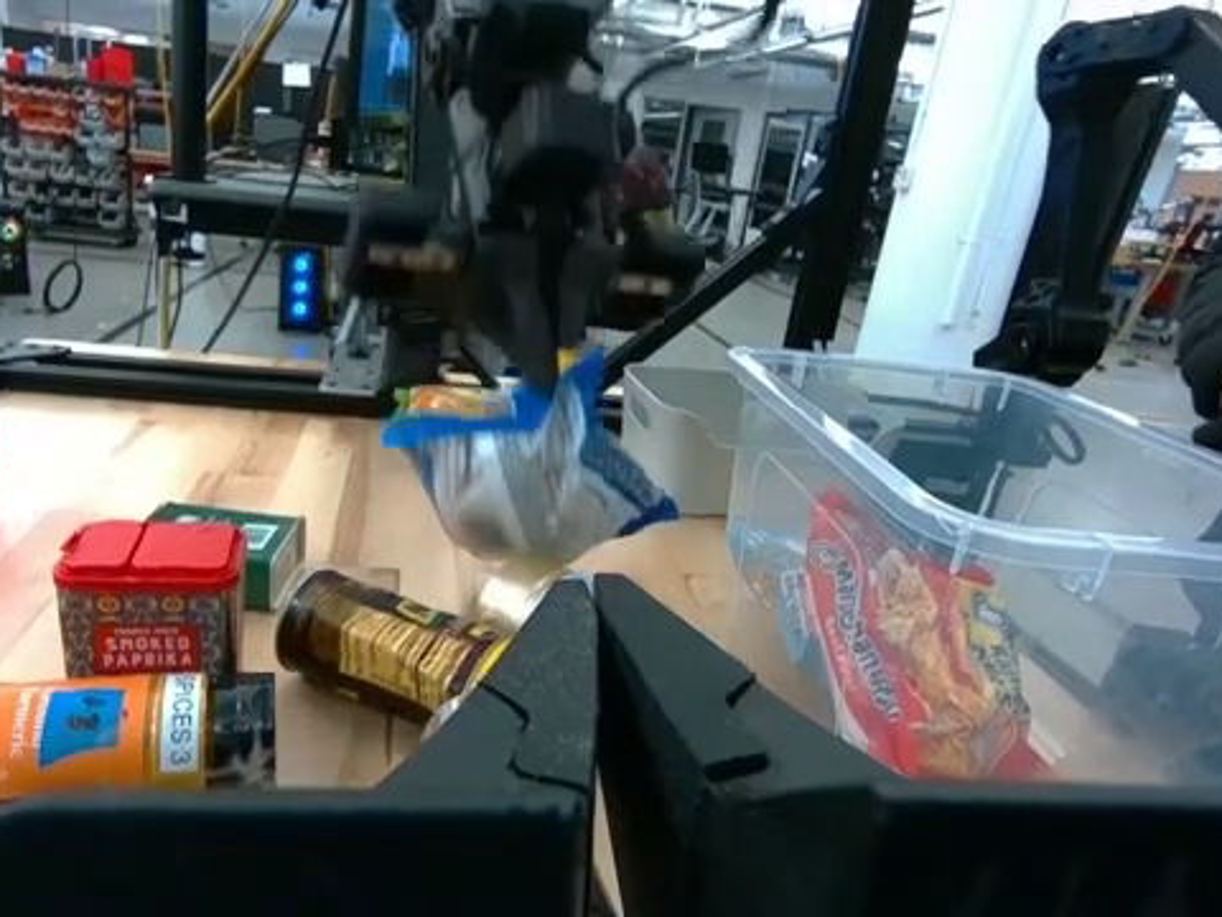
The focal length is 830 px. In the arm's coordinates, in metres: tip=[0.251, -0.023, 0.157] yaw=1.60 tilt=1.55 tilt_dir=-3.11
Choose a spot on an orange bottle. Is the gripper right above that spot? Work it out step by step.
Orange bottle: at (24, 739)
Where the gripper would land: below the picture
Error right in the picture ≈ -0.156 m
Error up in the picture ≈ 0.123 m
Picture right, in the arm's axes = (cos(yaw), sin(yaw)) = (cos(1.60), sin(1.60)) = (-0.029, 1.000)
Picture up, in the arm's axes = (-sin(yaw), cos(yaw)) = (-1.000, -0.029)
Move = error right × picture right + error up × picture up = -0.156 × (-0.029, 1.000) + 0.123 × (-1.000, -0.029) = (-0.118, -0.160) m
Target = tip + move = (0.251, -0.023) + (-0.118, -0.160) = (0.133, -0.183) m
Length of the move = √((-0.118)² + (-0.160)²) = 0.199 m
Lined up (within 0.02 m)? 0.199 ≥ 0.02, so no
